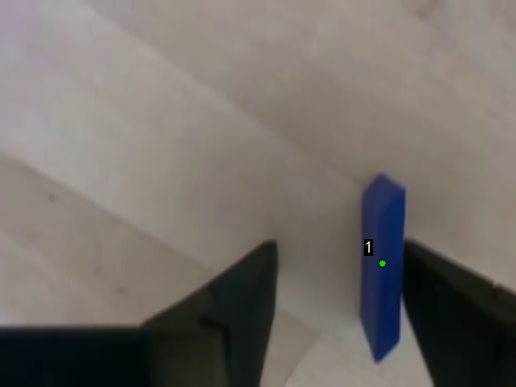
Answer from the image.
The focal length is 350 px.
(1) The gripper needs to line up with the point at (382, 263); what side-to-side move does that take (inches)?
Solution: 0.4 to the right
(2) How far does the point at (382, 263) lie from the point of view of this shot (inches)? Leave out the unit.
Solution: 3.6
